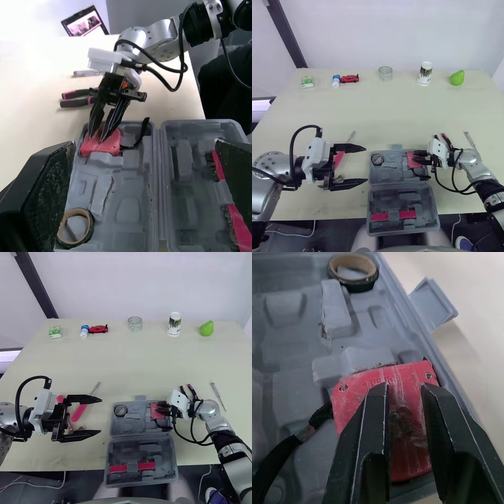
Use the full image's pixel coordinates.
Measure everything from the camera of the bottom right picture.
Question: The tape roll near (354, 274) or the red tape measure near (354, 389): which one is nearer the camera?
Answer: Between the tape roll near (354, 274) and the red tape measure near (354, 389), the lens is nearest to the red tape measure.

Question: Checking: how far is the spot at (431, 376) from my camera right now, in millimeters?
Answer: The estimated depth of the spot at (431, 376) from the camera is 105 millimeters.

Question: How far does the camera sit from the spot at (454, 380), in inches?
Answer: The depth of the spot at (454, 380) is 4.2 inches.

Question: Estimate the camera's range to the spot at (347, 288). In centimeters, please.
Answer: Seen from the camera, the spot at (347, 288) lies at a depth of 15.5 centimeters.

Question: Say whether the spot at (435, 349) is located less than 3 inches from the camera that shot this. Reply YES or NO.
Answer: NO

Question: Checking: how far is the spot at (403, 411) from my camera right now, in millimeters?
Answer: The camera sees the spot at (403, 411) at a depth of 93 millimeters.

